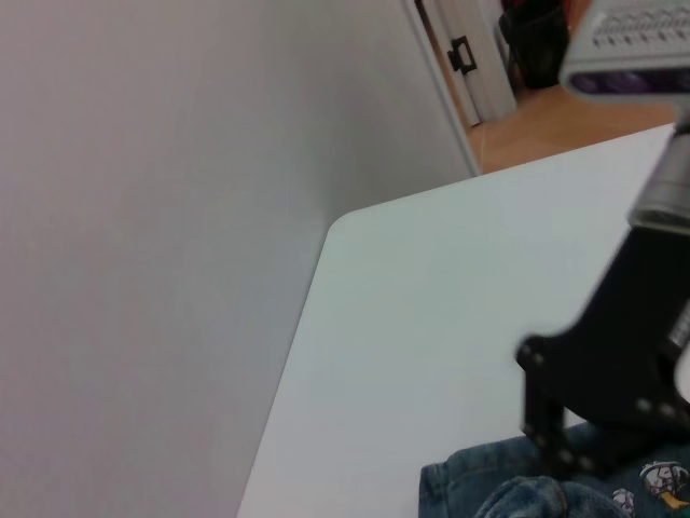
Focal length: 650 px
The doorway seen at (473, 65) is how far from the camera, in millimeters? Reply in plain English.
The estimated depth of the doorway seen at (473, 65) from the camera is 1945 millimeters.

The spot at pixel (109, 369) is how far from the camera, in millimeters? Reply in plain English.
The estimated depth of the spot at pixel (109, 369) from the camera is 404 millimeters.

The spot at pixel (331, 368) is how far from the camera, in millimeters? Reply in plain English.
The estimated depth of the spot at pixel (331, 368) from the camera is 558 millimeters.

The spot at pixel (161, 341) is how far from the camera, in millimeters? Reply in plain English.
The estimated depth of the spot at pixel (161, 341) from the camera is 451 millimeters.

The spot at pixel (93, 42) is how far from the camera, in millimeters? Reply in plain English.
The estimated depth of the spot at pixel (93, 42) from the camera is 451 millimeters.

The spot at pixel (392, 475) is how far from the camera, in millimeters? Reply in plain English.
The estimated depth of the spot at pixel (392, 475) from the camera is 452 millimeters.

